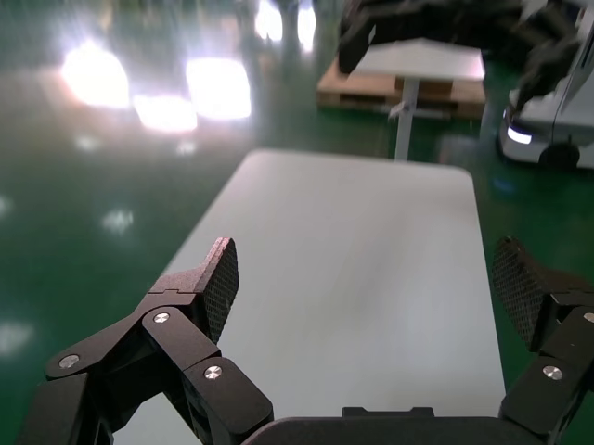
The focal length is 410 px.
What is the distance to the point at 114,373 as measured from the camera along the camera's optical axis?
0.323 ft

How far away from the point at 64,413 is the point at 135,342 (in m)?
0.027

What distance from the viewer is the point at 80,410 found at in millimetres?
84

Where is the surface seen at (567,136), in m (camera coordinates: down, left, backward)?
(-0.424, -1.329, -1.866)

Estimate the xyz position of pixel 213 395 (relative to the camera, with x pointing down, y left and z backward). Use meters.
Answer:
(0.035, 0.017, -0.082)

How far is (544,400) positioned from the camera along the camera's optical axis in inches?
2.85

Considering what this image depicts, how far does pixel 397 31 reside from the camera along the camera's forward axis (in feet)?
0.831

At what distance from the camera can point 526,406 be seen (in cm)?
7.1

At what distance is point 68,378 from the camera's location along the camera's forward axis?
0.298 feet

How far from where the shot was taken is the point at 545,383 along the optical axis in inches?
2.98

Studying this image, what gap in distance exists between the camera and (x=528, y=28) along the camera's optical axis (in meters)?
0.243

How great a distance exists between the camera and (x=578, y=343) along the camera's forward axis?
0.284ft

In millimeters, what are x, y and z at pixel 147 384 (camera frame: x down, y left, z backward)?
(41, 38, -106)
